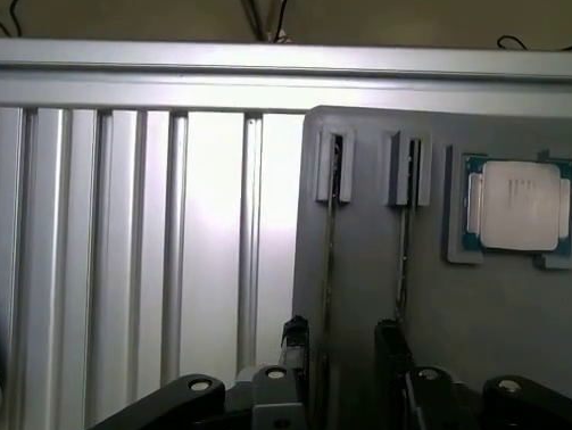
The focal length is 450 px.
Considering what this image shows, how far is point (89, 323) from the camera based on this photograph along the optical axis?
233 mm

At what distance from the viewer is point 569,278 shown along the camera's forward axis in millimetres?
219

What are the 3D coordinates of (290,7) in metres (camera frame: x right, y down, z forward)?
(0.011, -0.490, 1.041)

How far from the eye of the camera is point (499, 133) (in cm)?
22.0

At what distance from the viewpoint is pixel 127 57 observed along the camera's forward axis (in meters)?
0.23

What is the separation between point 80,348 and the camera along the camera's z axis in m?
0.23

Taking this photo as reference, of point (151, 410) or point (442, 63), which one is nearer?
point (151, 410)

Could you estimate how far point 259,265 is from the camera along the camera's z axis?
0.23 metres

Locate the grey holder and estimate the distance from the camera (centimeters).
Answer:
(510, 323), 22.0 centimeters

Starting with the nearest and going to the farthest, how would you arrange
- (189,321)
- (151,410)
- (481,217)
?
(151,410), (481,217), (189,321)

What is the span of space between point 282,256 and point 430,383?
13.5 centimetres

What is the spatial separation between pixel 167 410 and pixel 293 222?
146mm

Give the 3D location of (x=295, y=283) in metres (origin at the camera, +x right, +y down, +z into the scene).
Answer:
(0.005, 0.034, 0.227)

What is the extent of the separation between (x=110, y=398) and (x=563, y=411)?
0.21 metres

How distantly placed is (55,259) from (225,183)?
0.10 m

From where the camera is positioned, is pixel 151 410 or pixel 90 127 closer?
pixel 151 410

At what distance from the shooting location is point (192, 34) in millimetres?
1064

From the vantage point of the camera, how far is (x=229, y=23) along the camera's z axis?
41.75 inches
